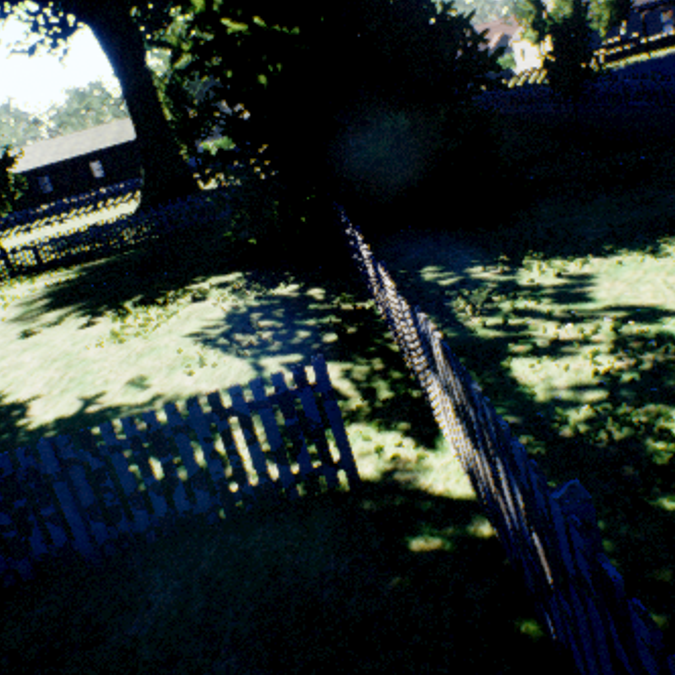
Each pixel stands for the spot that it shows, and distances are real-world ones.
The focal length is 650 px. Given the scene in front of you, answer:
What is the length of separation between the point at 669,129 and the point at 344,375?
684 inches

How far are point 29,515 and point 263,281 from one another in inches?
347

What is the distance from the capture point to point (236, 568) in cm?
577

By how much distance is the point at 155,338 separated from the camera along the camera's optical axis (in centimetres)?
1257

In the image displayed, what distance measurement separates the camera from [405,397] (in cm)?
766

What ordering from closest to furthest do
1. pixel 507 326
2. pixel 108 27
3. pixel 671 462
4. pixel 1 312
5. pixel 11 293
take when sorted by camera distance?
pixel 671 462 → pixel 507 326 → pixel 1 312 → pixel 11 293 → pixel 108 27

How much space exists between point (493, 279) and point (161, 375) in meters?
5.52

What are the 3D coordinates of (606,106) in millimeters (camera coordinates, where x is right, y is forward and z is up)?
(10265, 23945, 8869)

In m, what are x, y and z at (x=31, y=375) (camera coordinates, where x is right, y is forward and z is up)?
(-5.87, 12.60, -0.64)

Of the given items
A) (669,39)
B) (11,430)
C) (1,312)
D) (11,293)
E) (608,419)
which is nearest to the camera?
(608,419)

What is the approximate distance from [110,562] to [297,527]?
1.81m

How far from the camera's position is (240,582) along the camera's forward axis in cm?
559

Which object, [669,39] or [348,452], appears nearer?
[348,452]

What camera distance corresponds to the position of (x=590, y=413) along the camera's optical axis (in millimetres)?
6356

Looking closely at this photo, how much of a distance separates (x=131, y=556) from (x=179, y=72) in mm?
10482

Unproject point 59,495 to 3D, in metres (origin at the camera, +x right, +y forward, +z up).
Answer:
(-2.48, 6.04, -1.35)

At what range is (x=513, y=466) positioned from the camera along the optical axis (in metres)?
3.66

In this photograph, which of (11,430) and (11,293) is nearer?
(11,430)

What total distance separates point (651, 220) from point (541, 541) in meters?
9.08

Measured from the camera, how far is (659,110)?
20.6 metres

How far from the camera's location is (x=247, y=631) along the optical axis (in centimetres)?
510

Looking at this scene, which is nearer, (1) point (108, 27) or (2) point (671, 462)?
(2) point (671, 462)

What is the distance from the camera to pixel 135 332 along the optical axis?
13.4m
